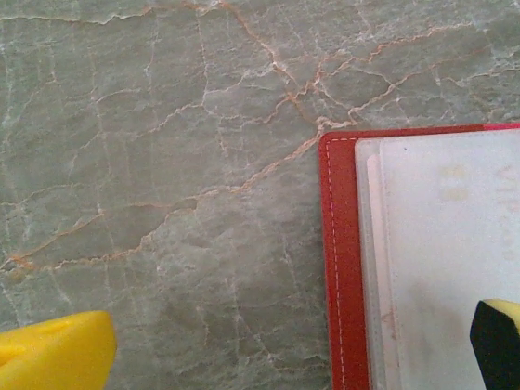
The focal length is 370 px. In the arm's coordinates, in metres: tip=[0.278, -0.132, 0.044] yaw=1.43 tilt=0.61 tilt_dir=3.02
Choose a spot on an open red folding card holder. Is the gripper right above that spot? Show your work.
Open red folding card holder: at (340, 268)
Going straight down, the gripper lands at: (294, 299)
Error right in the picture ≈ 0.017 m
Error up in the picture ≈ 0.010 m
Picture right, in the arm's axes = (cos(yaw), sin(yaw)) = (cos(1.43), sin(1.43)) = (0.140, 0.990)
Picture up, in the arm's axes = (-sin(yaw), cos(yaw)) = (-0.990, 0.140)
Move = error right · picture right + error up · picture up = 0.017 · (0.140, 0.990) + 0.010 · (-0.990, 0.140) = (-0.008, 0.018) m
Target = tip + move = (0.278, -0.132) + (-0.008, 0.018) = (0.270, -0.114) m
Distance to move = √((-0.008)² + 0.018²) = 0.01970 m
Lined up (within 0.02 m)? 0.01970 < 0.02, so yes
